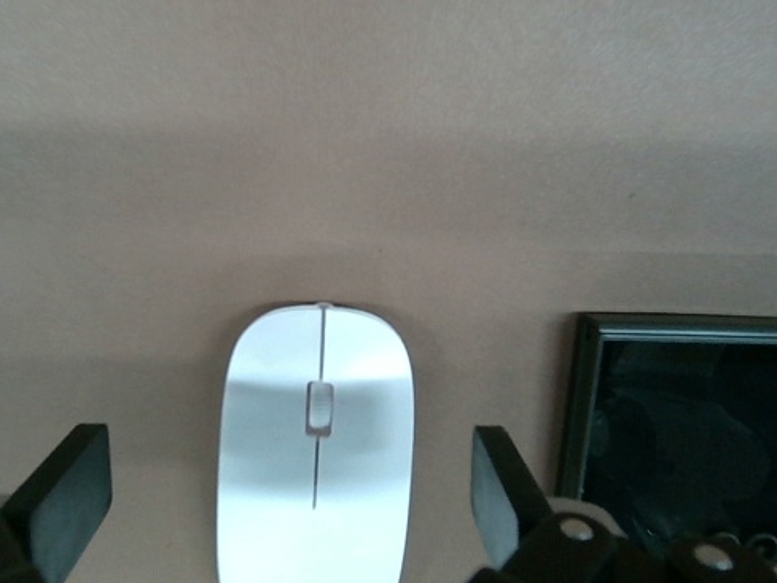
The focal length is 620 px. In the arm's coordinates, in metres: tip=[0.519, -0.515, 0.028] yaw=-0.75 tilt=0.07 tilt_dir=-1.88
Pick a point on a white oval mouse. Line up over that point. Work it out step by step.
White oval mouse: pixel (316, 454)
Going straight down, the gripper lands at: (292, 443)
Error right in the image ≈ 0.007 m
Error up in the image ≈ -0.003 m
Image right, in the arm's axes = (cos(yaw), sin(yaw)) = (cos(-0.75), sin(-0.75)) = (0.732, -0.682)
Image up, in the arm's axes = (-sin(yaw), cos(yaw)) = (0.682, 0.732)
Move = error right * image right + error up * image up = 0.007 * (0.732, -0.682) + (-0.003) * (0.682, 0.732) = (0.003, -0.007) m
Target = tip + move = (0.519, -0.515) + (0.003, -0.007) = (0.522, -0.522) m
Distance to move = sqrt(0.003^2 + (-0.007)^2) = 0.008 m
Lined up already (within 0.02 m)? 0.008 < 0.02, so yes
